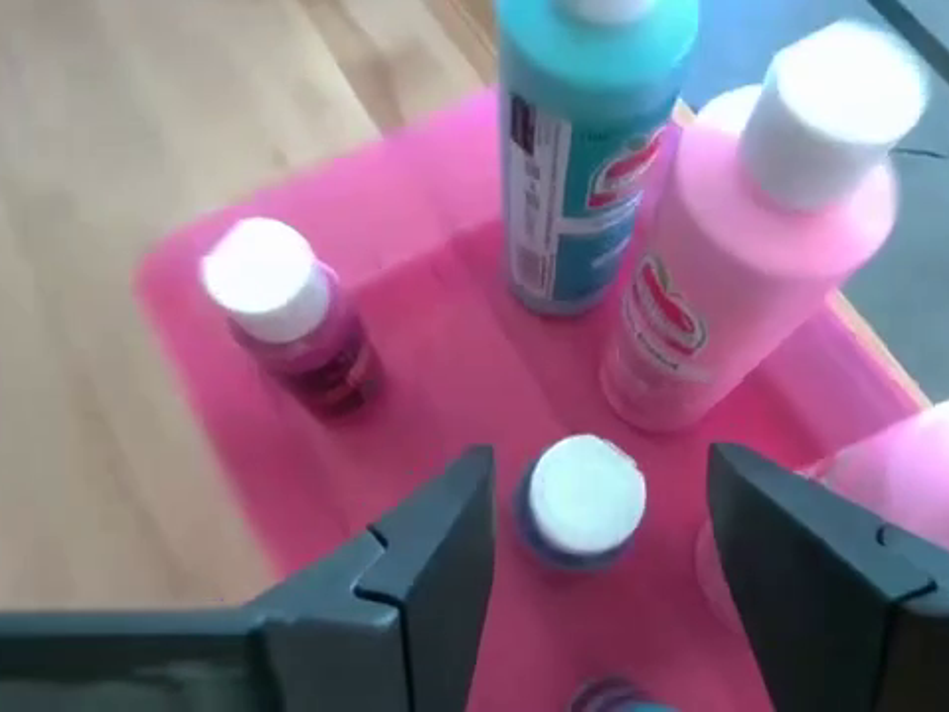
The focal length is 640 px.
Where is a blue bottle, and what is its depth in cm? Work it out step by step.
Pixel: (582, 501)
Endpoints: (526, 472), (633, 532)
Apparent span = sqrt((633 - 526)^2 + (532 - 472)^2) = 123 px
True span ≈ 2.8 cm
Distance from the camera = focal length * true span / apparent span = 640 * 2.8 / 123 = 14.6 cm
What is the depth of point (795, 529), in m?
0.075
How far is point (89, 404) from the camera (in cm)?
24.7
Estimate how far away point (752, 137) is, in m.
0.126
